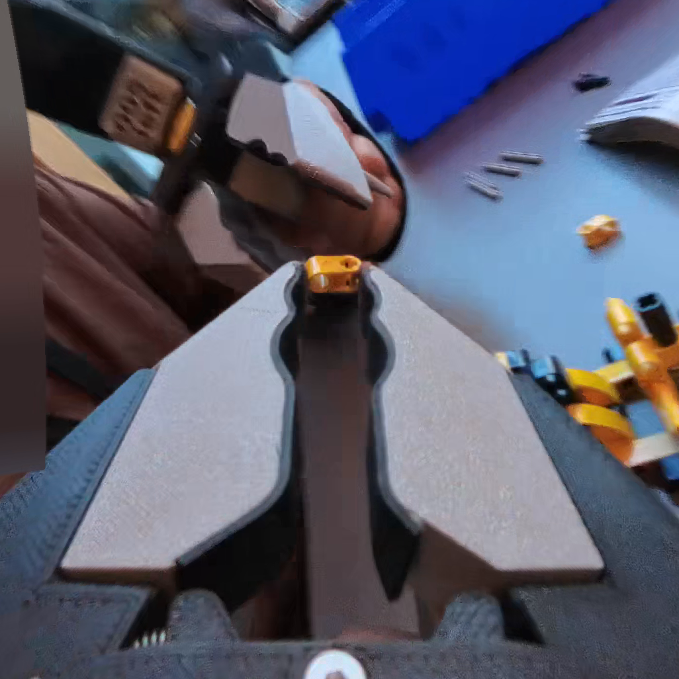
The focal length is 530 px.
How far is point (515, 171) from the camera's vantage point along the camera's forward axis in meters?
0.32

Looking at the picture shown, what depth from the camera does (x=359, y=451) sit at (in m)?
0.25

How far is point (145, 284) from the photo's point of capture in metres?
0.42

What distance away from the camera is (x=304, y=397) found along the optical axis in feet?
1.03

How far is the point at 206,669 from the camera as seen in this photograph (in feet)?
0.17

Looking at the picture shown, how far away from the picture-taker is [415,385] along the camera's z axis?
93 millimetres

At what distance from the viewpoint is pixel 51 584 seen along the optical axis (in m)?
0.06

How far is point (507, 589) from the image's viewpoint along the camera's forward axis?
6.4 cm
